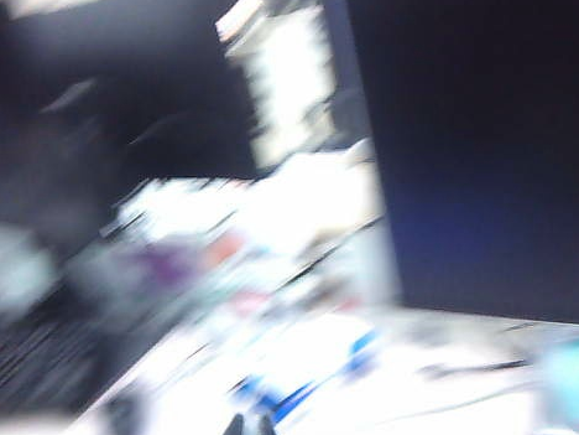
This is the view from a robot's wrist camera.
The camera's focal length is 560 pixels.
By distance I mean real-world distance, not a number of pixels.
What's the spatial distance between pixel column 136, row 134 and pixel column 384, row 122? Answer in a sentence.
Measured point to point, pixel column 136, row 134 and pixel column 384, row 122 are 503 mm apart.
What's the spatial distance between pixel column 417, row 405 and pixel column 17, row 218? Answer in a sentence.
Measured point to point, pixel column 417, row 405 and pixel column 17, row 218 are 576 mm apart.
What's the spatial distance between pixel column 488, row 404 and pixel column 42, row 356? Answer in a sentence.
Measured point to point, pixel column 488, row 404 and pixel column 42, row 356 are 596 mm apart.
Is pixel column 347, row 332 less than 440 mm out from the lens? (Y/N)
N
